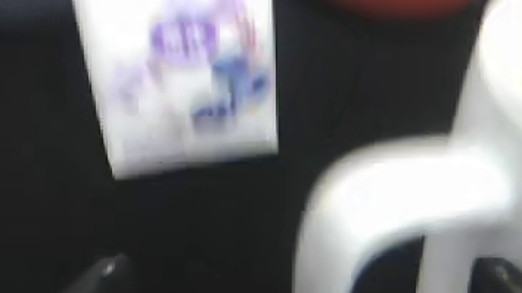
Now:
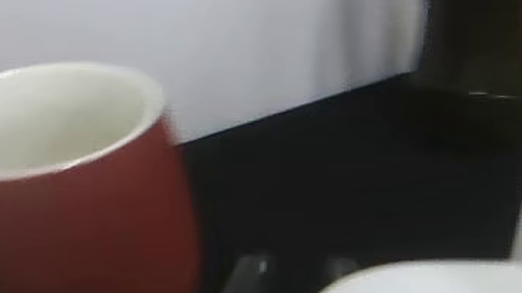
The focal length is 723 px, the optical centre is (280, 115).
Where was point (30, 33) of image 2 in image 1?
out of view
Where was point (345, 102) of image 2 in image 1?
out of view
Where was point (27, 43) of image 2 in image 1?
out of view
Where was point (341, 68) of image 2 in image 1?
out of view
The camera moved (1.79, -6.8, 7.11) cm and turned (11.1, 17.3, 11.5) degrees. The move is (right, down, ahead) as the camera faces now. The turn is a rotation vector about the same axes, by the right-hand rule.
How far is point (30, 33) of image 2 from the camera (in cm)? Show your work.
In image 1: out of view, so can't triangulate
Depth by eye ≈ 31.6 cm
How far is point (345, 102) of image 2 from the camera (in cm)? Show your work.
In image 1: out of view, so can't triangulate
Depth by eye ≈ 40.8 cm
